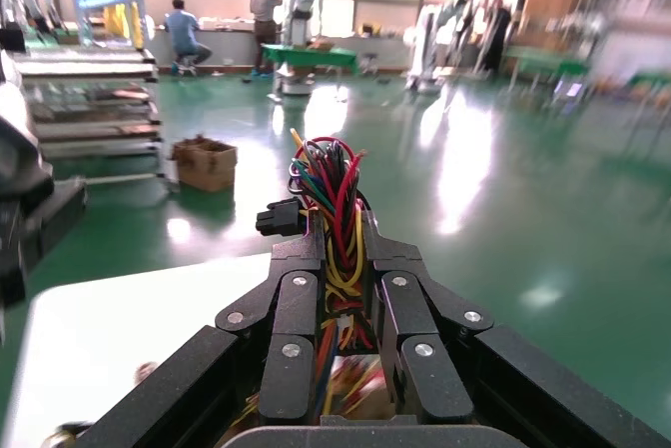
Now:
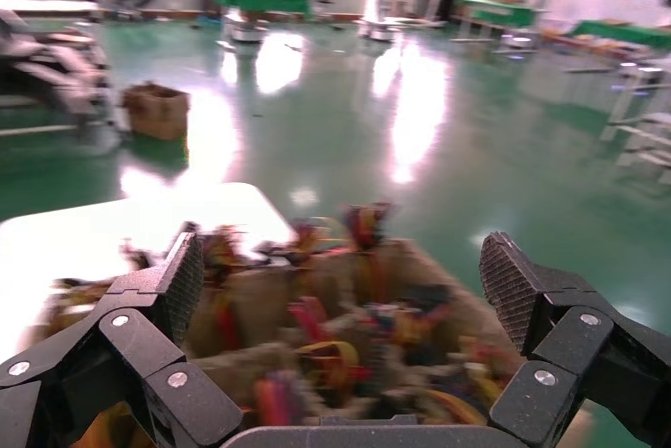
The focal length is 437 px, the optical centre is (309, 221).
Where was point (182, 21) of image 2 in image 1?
[234, 76]
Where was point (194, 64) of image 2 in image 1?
[243, 117]
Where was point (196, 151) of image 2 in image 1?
[241, 203]
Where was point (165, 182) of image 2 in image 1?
[210, 235]
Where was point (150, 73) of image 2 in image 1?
[201, 126]
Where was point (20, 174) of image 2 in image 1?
[71, 223]
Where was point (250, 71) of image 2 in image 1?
[297, 123]
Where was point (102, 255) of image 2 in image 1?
[133, 328]
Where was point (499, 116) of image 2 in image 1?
[553, 170]
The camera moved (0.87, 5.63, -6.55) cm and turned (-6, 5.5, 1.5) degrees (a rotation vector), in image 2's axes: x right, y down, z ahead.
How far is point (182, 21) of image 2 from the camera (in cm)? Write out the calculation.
Same point in image 1: (234, 76)
Lens distortion: small
With the camera's turn undone = (234, 76) rotated by (6, -5.5, -1.5) degrees = (181, 22)
Parallax in x = 181 − 182 = -1 px, too small to triangulate
Estimated depth ≈ 612.9 cm
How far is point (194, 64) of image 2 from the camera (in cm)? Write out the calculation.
Same point in image 1: (243, 117)
Lens distortion: small
With the camera's turn undone = (243, 117) rotated by (6, -5.5, -1.5) degrees = (193, 67)
Parallax in y = 67 − 64 = 3 px, too small to triangulate
Estimated depth ≈ 435.1 cm
